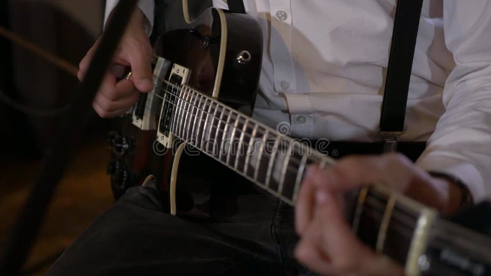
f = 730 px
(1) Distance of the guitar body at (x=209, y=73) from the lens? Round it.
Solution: Somewhere near 97 cm.
